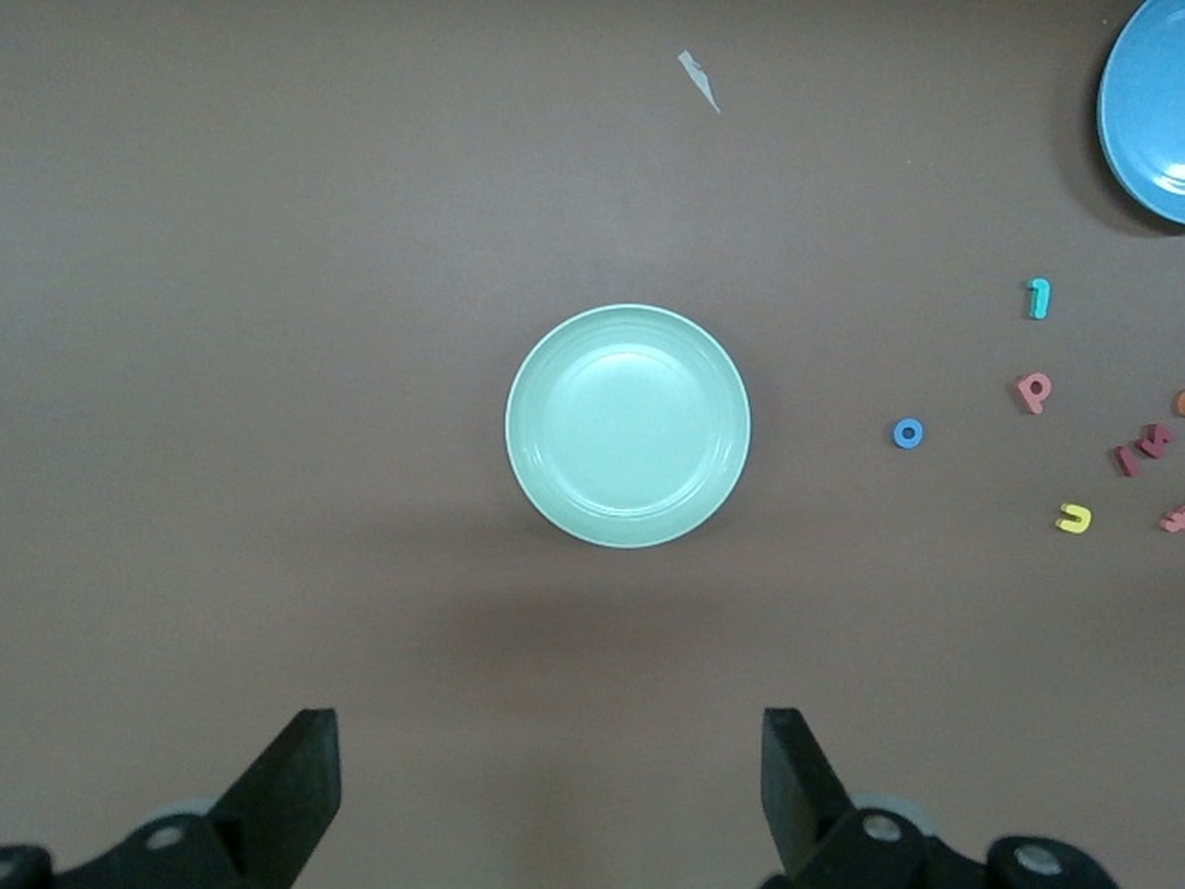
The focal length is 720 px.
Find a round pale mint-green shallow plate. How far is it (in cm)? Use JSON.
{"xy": [626, 406], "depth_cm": 59.7}
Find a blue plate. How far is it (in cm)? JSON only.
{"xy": [1141, 93], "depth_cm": 57.2}
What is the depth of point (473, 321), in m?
0.589
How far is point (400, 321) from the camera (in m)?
0.587
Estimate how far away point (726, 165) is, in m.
0.576
